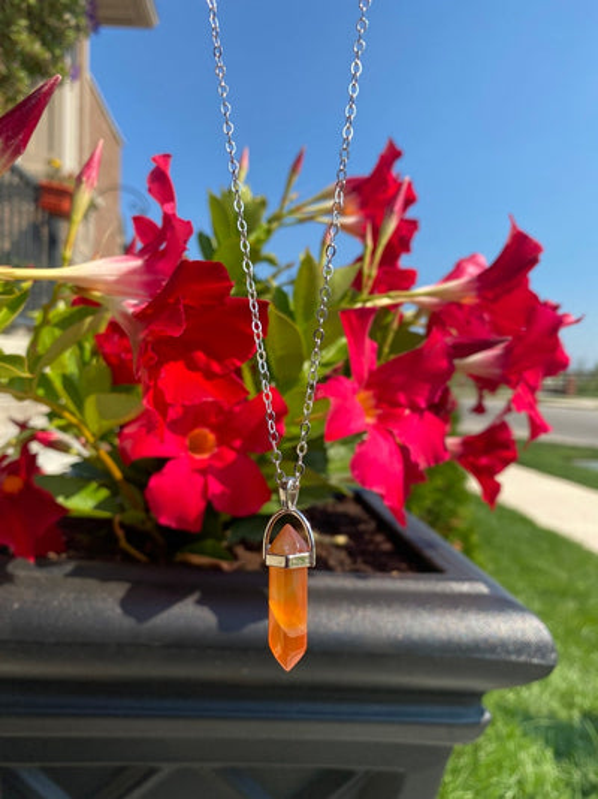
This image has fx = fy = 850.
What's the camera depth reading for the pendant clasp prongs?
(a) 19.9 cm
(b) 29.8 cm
a
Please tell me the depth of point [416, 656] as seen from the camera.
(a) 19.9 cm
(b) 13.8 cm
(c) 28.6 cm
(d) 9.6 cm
a
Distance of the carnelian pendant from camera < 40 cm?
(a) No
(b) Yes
b
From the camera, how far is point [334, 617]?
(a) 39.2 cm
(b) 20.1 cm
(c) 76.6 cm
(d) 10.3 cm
b
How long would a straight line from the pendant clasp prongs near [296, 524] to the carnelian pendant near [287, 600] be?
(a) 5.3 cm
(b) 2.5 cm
b
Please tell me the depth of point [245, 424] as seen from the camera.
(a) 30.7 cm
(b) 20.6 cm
b
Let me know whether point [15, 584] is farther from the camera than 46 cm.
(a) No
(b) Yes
a
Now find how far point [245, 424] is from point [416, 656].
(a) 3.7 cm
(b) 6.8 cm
b
